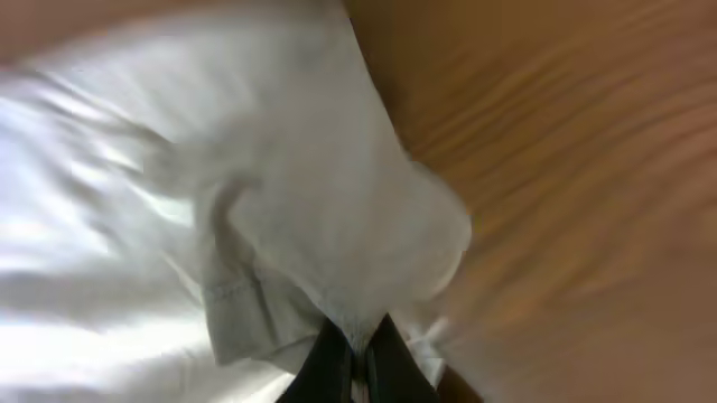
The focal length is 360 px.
pixel (128, 319) camera distance: 185mm
sensor-to-pixel (492, 359) distance: 190mm
pixel (643, 194) camera depth: 191mm
pixel (531, 138) depth estimate: 189mm
distance pixel (131, 92) to pixel (531, 138): 206mm
measured depth of pixel (539, 24): 188mm
